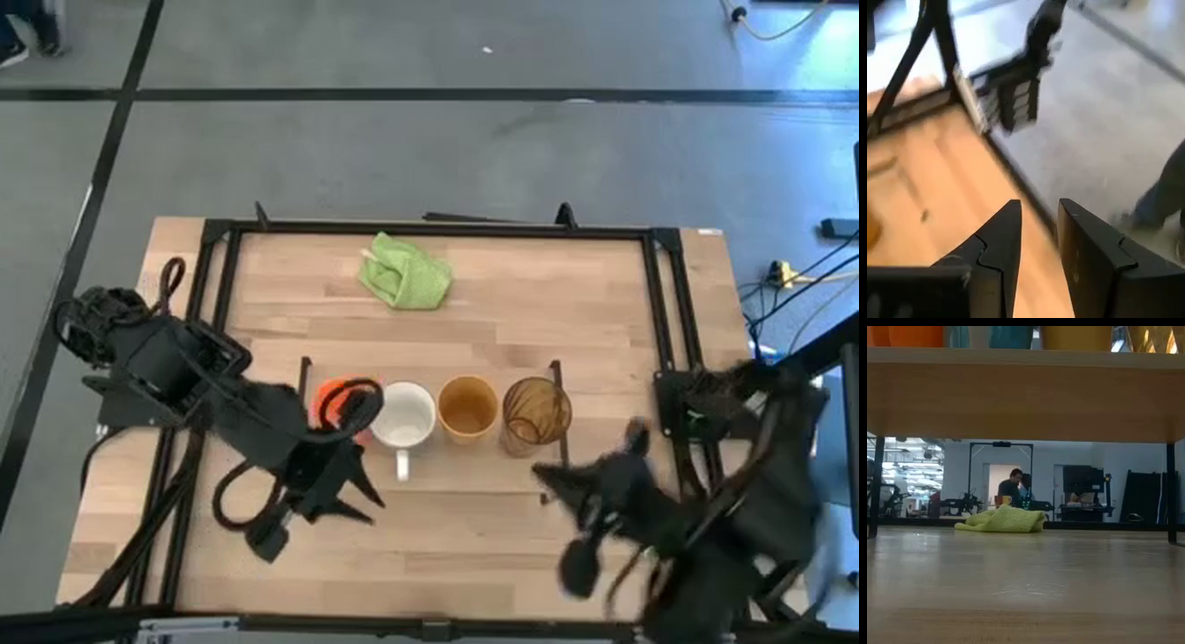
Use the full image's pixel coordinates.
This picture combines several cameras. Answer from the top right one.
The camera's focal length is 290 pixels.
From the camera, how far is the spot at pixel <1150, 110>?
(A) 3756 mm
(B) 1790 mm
B
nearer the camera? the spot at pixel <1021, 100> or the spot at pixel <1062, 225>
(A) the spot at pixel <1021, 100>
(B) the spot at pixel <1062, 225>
B
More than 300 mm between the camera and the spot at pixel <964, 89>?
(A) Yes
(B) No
A
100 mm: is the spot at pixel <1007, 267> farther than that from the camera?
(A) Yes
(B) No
B
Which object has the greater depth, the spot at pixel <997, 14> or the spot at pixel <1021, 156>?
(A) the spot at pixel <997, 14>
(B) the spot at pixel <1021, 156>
A
